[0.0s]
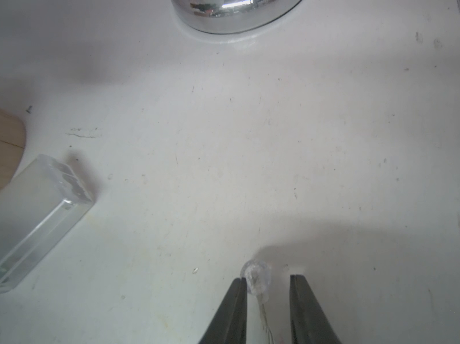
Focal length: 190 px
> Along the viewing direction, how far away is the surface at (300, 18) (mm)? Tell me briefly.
Maybe 178 millimeters.
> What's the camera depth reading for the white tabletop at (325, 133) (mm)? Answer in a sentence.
Its depth is about 133 millimeters.
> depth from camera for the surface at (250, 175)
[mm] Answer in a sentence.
The surface at (250, 175) sits about 136 millimeters away.
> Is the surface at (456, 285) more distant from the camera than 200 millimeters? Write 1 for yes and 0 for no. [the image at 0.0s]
0
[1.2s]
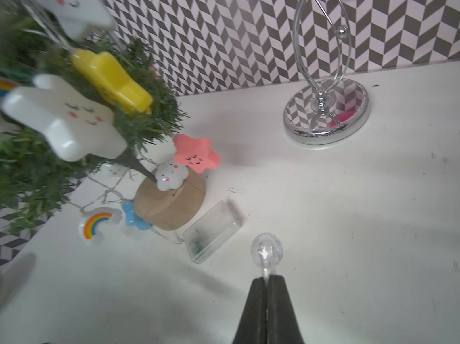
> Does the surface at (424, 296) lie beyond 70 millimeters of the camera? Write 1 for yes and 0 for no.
1
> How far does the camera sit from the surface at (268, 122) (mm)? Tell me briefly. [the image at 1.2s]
Estimated at 396 millimeters.
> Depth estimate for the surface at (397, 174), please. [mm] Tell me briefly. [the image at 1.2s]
Estimated at 230 millimeters.
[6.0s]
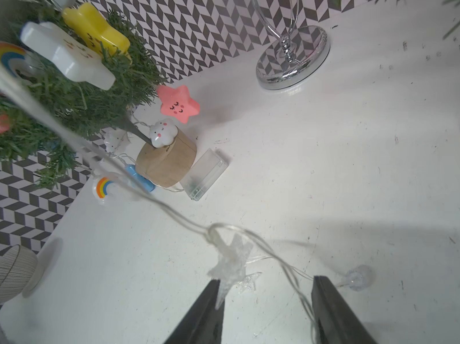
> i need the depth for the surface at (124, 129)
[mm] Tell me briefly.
Estimated at 321 millimeters.
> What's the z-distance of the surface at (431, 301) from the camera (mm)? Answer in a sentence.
I'd estimate 128 millimeters.
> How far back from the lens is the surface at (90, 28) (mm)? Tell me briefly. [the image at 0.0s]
Roughly 245 millimeters from the viewpoint.
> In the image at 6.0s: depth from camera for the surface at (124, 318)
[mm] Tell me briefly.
Close to 276 millimeters.
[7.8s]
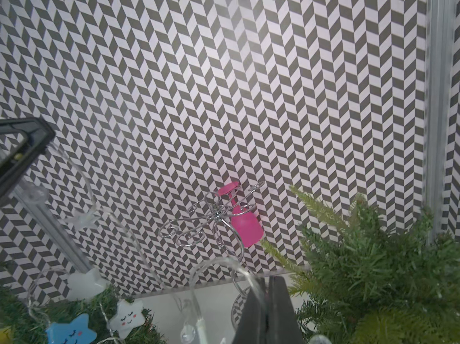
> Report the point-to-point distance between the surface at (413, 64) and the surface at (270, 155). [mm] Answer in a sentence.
It's about 346 millimeters.
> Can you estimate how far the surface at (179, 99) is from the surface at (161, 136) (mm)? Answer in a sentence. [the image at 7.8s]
I'd say 104 millimeters.
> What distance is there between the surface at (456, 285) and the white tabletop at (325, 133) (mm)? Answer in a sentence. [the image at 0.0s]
It's about 104 millimeters.
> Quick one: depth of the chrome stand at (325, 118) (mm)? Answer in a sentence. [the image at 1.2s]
The chrome stand at (325, 118) sits about 312 millimeters away.
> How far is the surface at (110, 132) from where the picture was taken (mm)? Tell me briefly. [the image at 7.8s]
Maybe 553 millimeters.
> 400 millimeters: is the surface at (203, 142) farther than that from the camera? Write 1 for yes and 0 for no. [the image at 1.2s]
0
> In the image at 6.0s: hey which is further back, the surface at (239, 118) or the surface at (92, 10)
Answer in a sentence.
The surface at (239, 118) is farther.
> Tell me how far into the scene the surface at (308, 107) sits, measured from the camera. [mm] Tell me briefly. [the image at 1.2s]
Somewhere near 345 millimeters.
